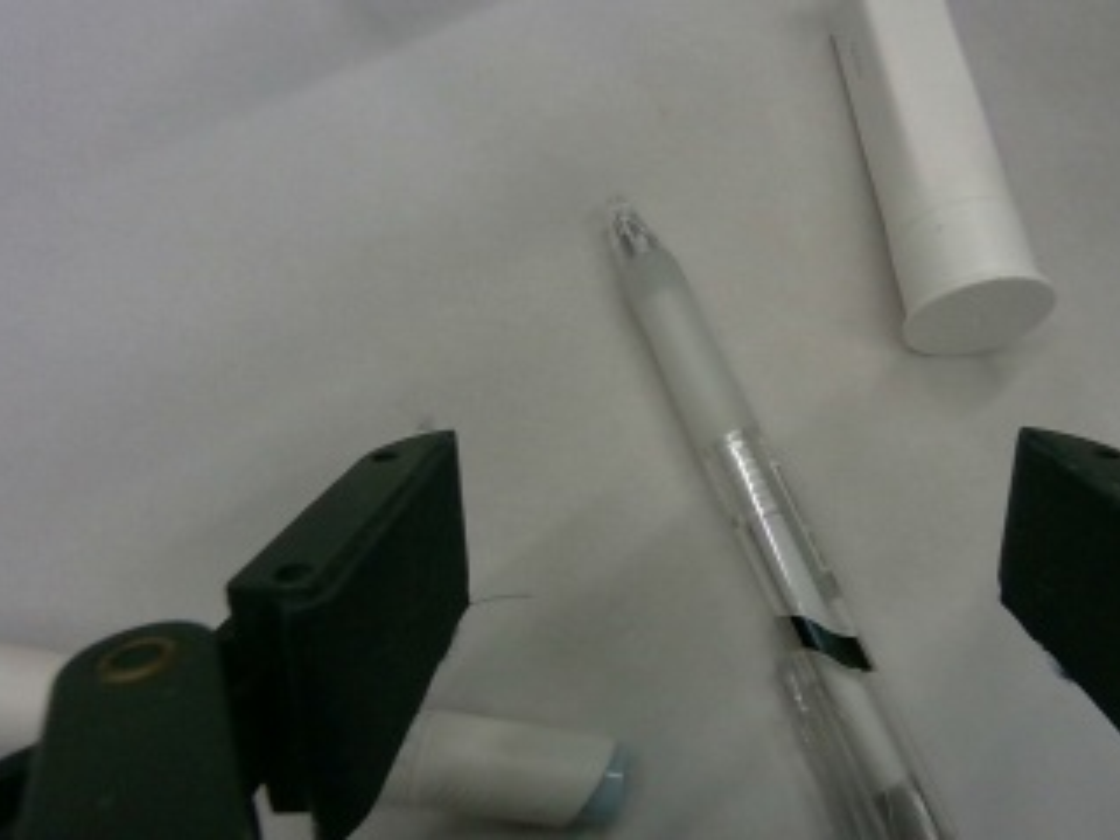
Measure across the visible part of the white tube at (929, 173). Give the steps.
Real size ≈ 2.3 cm
Opposite edges: (874, 187), (996, 157)
Apparent size = √((996 - 874)² + (187 - 157)²) = 126 px
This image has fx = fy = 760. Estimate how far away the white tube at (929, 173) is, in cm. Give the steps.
Depth = focal length · real size / apparent size = 760 · 2.3 / 126 = 13.9 cm
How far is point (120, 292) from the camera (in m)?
0.14
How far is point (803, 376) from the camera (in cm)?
14.7
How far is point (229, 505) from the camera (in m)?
0.12
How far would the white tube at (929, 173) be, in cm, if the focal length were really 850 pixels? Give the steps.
Depth = focal length · real size / apparent size = 850 · 2.3 / 126 = 15.5 cm
